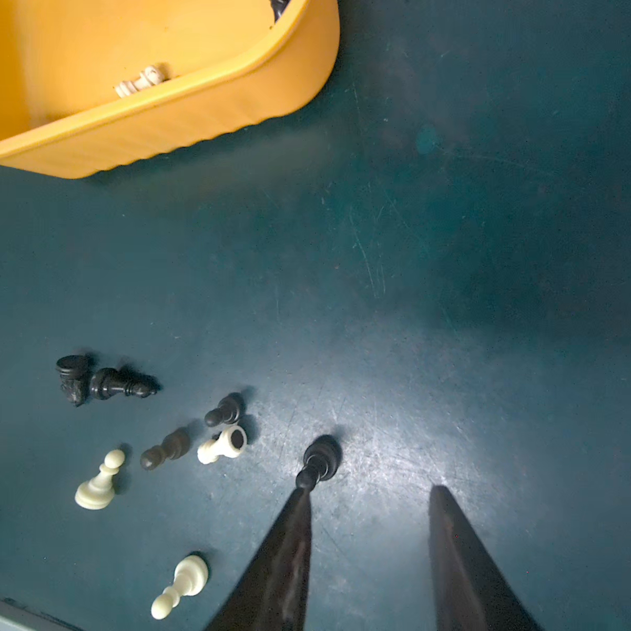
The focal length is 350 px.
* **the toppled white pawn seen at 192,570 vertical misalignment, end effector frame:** down: 155 millimeters
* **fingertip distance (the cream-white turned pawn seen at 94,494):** 234 millimeters
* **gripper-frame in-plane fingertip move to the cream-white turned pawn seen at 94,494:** left: 177 millimeters, down: 120 millimeters
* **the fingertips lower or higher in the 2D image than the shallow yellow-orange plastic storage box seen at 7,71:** lower
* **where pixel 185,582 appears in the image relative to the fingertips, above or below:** below
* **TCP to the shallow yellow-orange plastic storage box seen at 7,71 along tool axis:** 207 millimeters
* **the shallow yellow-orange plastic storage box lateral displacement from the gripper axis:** left: 233 millimeters
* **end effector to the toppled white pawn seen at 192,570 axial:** 71 millimeters
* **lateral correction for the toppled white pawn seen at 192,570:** left
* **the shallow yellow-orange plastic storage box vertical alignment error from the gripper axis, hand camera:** up: 115 millimeters
